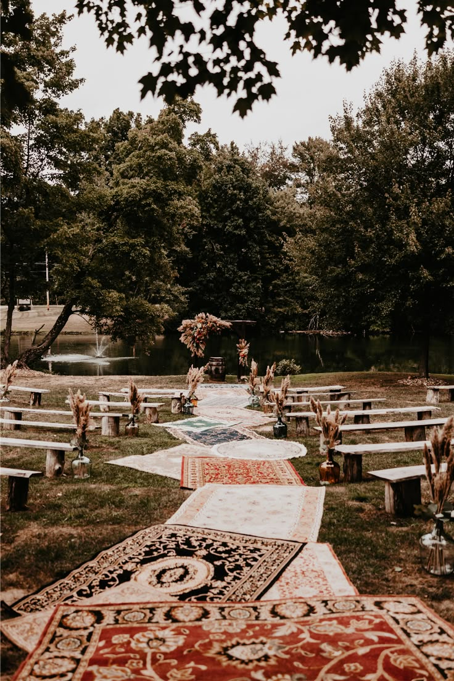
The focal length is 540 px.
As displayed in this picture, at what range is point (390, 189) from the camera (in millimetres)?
19391

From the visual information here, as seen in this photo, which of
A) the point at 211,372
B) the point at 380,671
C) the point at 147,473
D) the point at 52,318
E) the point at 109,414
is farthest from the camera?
the point at 52,318

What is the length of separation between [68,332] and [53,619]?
4847cm

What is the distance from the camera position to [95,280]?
23859mm

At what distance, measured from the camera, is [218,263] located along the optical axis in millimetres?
44375

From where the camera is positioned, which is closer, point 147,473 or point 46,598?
point 46,598

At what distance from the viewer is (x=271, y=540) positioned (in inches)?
209

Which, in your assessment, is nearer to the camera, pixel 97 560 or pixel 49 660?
pixel 49 660

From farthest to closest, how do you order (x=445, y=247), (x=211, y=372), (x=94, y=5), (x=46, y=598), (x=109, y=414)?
1. (x=211, y=372)
2. (x=445, y=247)
3. (x=109, y=414)
4. (x=94, y=5)
5. (x=46, y=598)

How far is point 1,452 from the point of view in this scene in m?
8.85

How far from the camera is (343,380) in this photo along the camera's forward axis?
21234 millimetres

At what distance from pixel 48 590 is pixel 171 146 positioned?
23.4 meters

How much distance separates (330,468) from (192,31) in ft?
18.3

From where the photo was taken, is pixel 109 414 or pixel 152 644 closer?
pixel 152 644

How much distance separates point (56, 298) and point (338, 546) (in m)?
27.9

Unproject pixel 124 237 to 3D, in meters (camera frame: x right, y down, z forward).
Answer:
(-4.67, -4.67, 24.34)

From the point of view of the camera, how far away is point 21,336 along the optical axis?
4722 centimetres

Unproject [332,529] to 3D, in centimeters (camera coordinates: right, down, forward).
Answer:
(111, 199, 564)

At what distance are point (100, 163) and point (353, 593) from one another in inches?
1566

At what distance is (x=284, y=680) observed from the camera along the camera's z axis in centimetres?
302

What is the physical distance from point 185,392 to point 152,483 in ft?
22.5

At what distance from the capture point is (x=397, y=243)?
60.5 feet

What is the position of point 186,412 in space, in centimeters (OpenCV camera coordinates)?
(-103, 184, 1360)
